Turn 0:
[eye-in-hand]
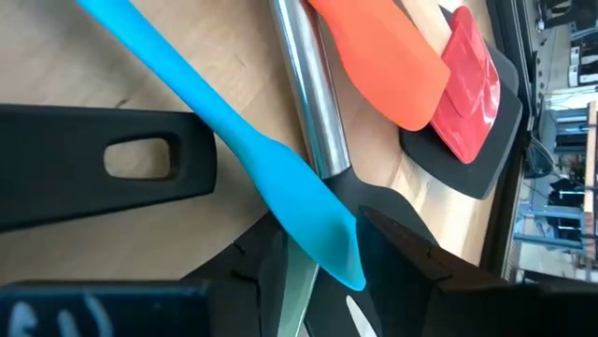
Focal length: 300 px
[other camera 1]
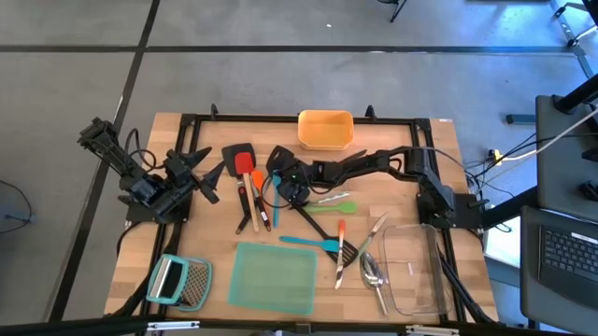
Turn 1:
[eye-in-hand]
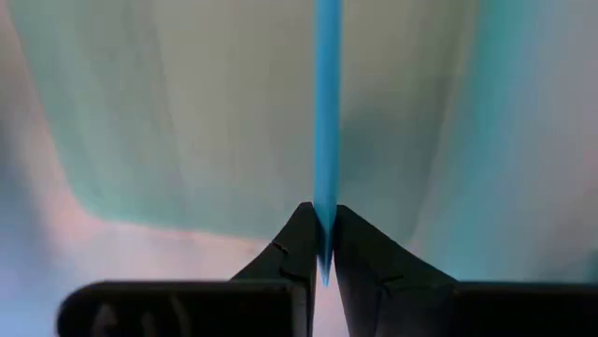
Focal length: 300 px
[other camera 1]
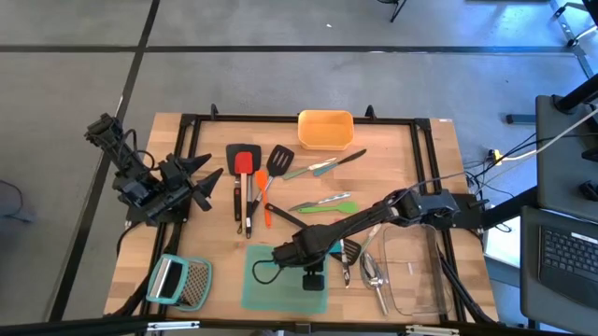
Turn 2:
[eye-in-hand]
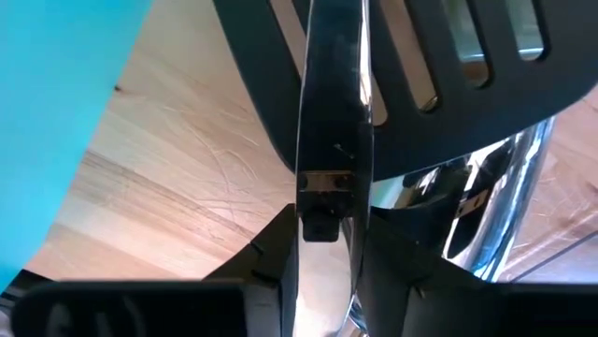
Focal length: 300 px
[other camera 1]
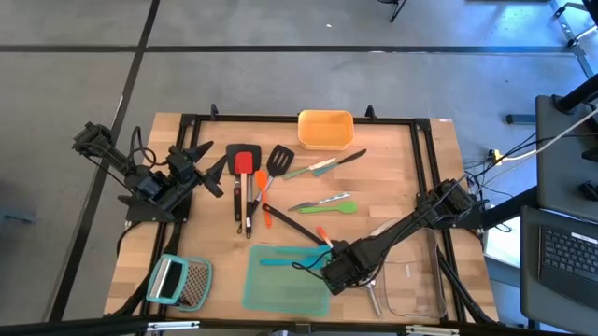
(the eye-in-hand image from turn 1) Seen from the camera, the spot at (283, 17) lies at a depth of 10.2 centimetres.
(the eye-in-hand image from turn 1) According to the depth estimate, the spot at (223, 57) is 11.2 centimetres from the camera.
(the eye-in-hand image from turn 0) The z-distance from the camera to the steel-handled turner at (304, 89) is 11.1 centimetres.
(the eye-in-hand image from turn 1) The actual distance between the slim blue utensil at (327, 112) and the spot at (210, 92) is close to 4.6 centimetres.
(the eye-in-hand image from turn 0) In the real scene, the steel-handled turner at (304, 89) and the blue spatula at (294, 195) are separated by 4.3 centimetres, point to point.
